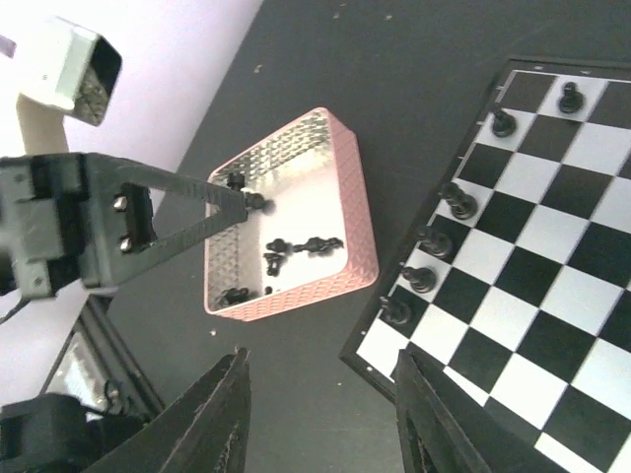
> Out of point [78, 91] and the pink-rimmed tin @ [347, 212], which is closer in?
point [78, 91]
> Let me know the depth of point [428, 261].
0.294 metres
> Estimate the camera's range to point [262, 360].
0.385 metres
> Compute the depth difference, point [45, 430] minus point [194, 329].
-0.117 metres
